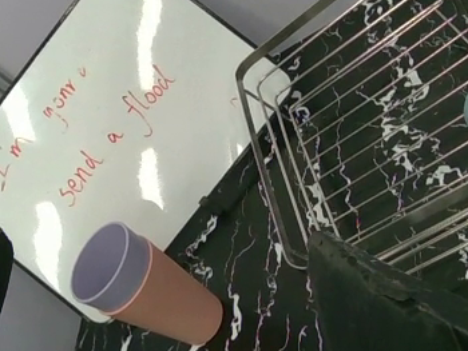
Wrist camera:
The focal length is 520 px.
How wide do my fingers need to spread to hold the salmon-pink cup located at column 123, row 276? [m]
0.075 metres
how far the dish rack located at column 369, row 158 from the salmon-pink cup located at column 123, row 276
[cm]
~28.6 centimetres
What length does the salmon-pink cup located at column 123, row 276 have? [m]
It's 0.173 metres long.
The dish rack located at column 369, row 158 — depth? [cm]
55.0 centimetres from the camera.
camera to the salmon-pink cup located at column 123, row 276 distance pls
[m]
The depth is 0.488 metres.
